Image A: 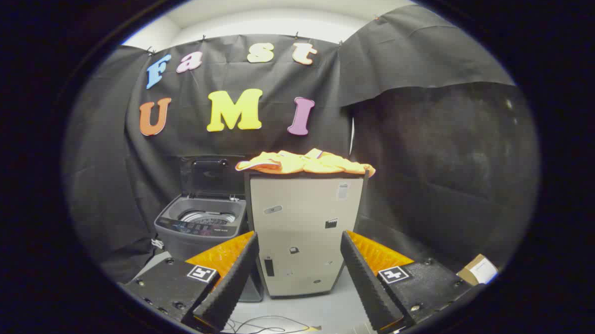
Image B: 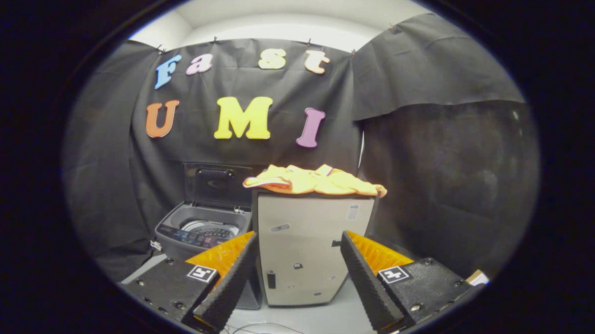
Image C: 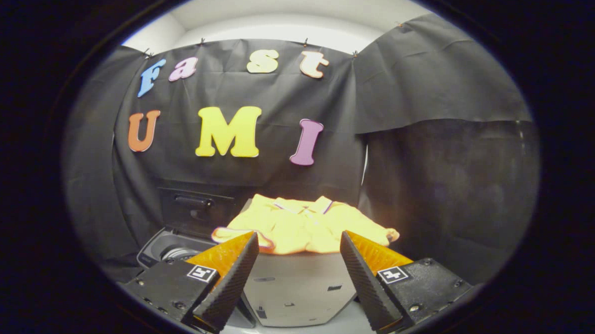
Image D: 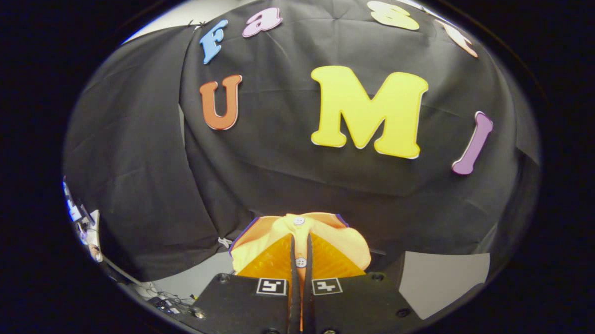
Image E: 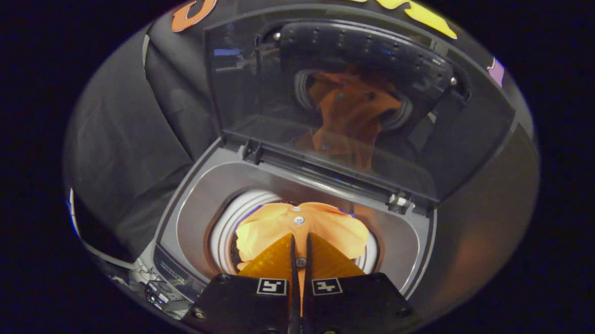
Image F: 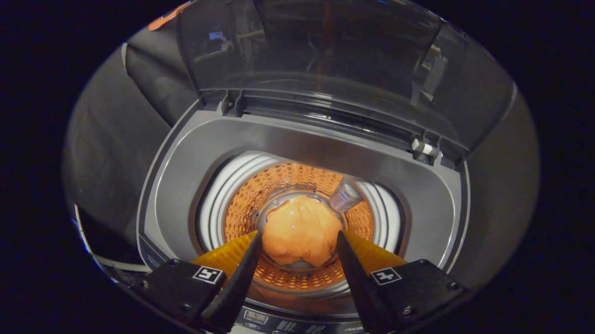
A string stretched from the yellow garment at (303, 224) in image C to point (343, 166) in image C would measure 62cm.
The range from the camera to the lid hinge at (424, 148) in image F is 13cm.
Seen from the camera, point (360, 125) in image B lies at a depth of 100cm.
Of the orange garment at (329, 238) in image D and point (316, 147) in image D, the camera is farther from point (316, 147) in image D.
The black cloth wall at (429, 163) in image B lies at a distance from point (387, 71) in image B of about 56cm.
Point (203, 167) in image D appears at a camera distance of 90cm.
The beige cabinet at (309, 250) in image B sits 48cm from the camera.
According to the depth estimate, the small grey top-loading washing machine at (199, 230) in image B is 63cm from the camera.
